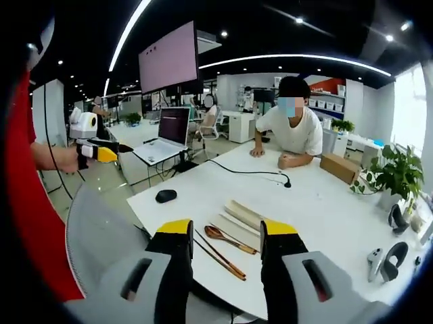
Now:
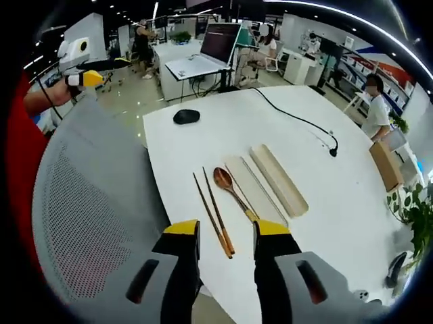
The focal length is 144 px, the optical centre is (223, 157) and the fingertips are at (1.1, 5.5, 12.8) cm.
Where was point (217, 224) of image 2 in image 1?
[222, 261]
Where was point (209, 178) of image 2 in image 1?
[202, 235]
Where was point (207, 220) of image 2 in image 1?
[214, 262]
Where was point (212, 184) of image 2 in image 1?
[206, 238]
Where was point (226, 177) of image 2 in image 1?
[215, 230]
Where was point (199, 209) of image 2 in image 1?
[203, 256]
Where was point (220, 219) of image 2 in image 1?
[223, 257]
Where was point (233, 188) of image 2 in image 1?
[223, 236]
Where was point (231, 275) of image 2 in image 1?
[247, 291]
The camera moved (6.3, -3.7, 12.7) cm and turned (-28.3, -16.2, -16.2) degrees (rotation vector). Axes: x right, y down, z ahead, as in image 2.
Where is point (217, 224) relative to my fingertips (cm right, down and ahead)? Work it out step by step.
In image 1: (222, 261)
Lens distortion: too large to triangulate
Depth by eye ≈ 29.6 cm
Right of the camera ≈ -1.5 cm
Down from the camera ≈ 14.9 cm
Offset = (right, down, depth) − fingertips = (-1.5, 14.9, 29.6) − (1.1, 5.5, 12.8) = (-2.6, 9.4, 16.8) cm
Between the fingers? no
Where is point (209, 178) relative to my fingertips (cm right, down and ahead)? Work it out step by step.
In image 1: (202, 235)
Lens distortion: too large to triangulate
Depth by eye ≈ 36.9 cm
Right of the camera = (x − centre x) × depth ÷ focal length = (209 − 223) × 36.9 ÷ 144 = -3.6 cm
Down from the camera = (y − centre y) × depth ÷ focal length = (178 − 157) × 36.9 ÷ 144 = 5.4 cm
Offset = (right, down, depth) − fingertips = (-3.6, 5.4, 36.9) − (1.1, 5.5, 12.8) = (-4.7, -0.1, 24.1) cm
Between the fingers? no
